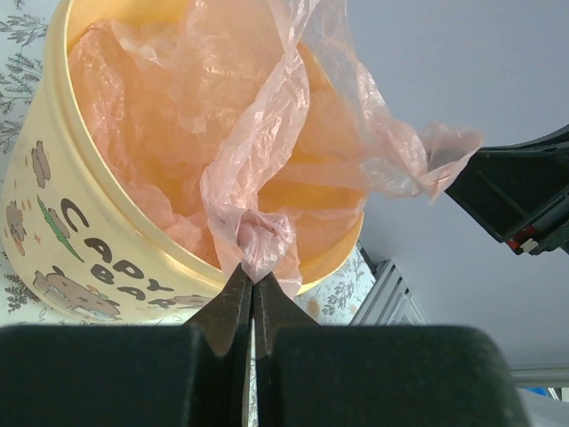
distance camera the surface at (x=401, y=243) Roughly 786 mm.
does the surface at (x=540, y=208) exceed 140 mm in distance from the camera Yes.
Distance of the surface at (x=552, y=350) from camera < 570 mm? No.
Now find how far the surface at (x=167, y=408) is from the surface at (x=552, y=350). 892 mm
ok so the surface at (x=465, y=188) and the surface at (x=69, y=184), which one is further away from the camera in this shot The surface at (x=465, y=188) sits farther back.
